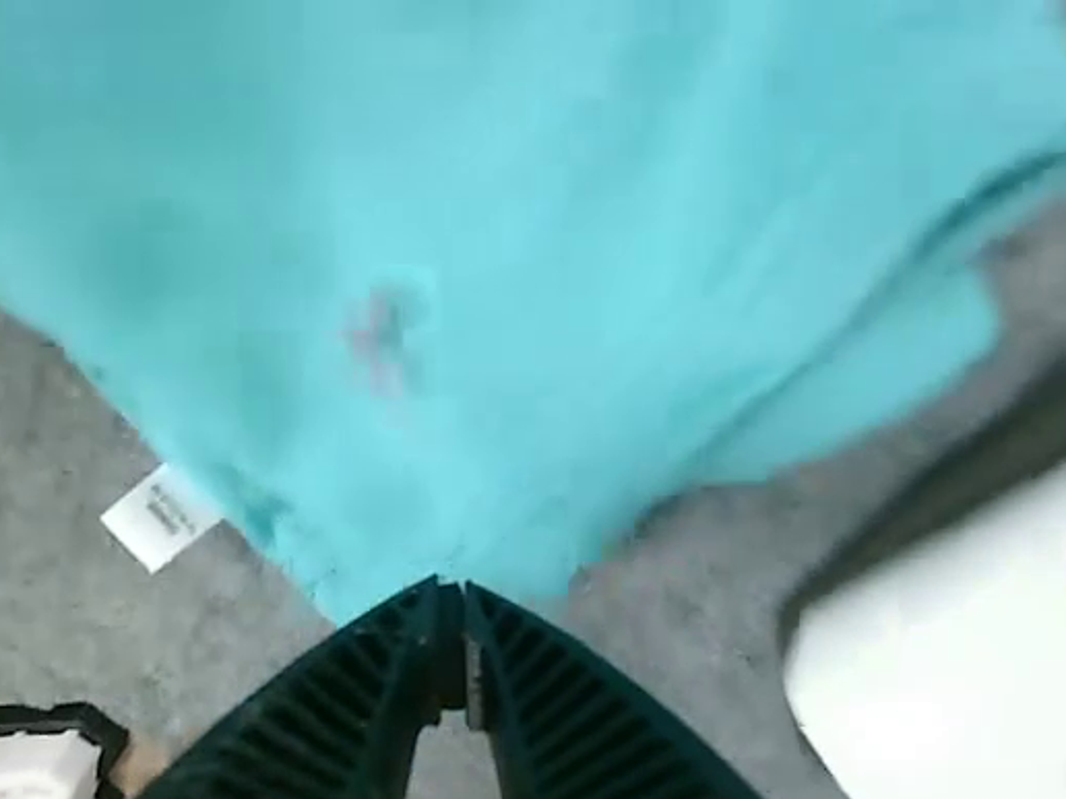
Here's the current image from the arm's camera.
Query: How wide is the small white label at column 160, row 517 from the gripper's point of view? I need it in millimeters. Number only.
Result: 17
